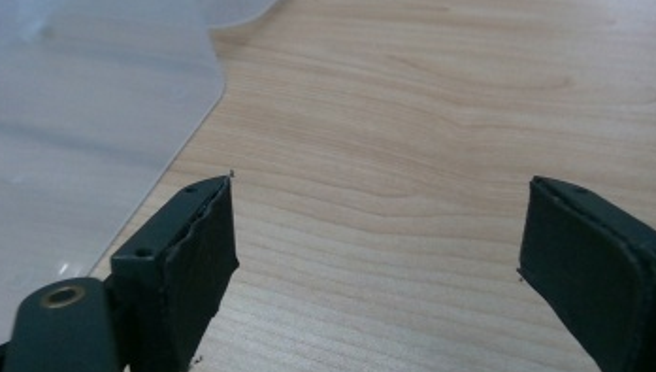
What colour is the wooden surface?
Light brown
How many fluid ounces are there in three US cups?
Three US cups hold 24 US fluid ounces.
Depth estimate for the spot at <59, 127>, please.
23.5 centimetres
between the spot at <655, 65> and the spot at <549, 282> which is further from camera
The spot at <655, 65>
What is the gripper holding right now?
Nothing, it's open and empty
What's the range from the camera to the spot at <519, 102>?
20.4 centimetres
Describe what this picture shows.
Two dark gripper fingers are spread apart above a wood-grain surface, with a translucent plastic sheet or similar item lying at the upper left.
